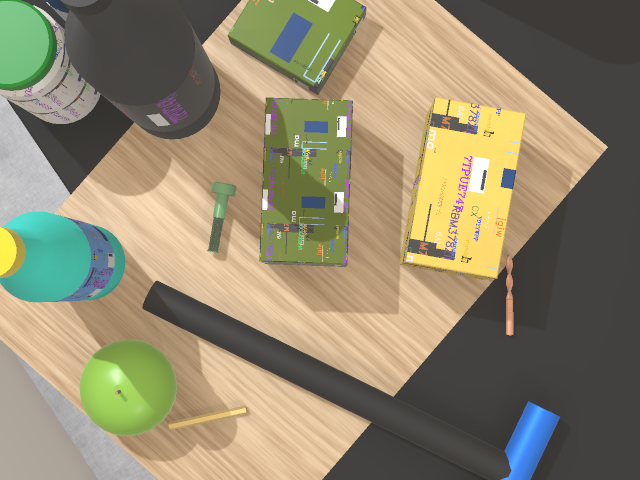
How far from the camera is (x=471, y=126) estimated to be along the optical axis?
0.739 m

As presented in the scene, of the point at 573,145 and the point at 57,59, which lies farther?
the point at 573,145

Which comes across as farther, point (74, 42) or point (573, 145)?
point (573, 145)

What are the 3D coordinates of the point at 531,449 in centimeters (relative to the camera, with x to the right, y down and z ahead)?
(15.9, 15.8, 77.9)

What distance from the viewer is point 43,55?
26.87 inches

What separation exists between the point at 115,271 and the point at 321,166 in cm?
17.9

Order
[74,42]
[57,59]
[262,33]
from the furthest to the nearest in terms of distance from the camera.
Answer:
[262,33]
[57,59]
[74,42]

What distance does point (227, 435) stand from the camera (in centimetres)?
80.9

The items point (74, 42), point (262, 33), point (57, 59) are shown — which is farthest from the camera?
point (262, 33)

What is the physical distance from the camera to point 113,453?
1661 millimetres

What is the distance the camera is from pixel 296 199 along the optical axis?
74.1 cm

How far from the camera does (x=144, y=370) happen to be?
752 mm

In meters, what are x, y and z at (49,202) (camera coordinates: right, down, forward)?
(-0.440, -0.061, 1.682)

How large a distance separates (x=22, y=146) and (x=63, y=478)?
1.776 feet

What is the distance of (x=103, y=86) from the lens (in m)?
0.631

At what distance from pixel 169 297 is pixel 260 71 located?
0.193 meters

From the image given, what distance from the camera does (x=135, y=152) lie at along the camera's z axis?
82.1cm

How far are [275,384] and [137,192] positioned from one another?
0.187 m

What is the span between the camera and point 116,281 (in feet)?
2.635

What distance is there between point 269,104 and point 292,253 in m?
0.109

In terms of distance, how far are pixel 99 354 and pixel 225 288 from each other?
0.112 m

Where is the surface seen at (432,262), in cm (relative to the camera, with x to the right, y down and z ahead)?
(8.0, 1.6, 73.4)
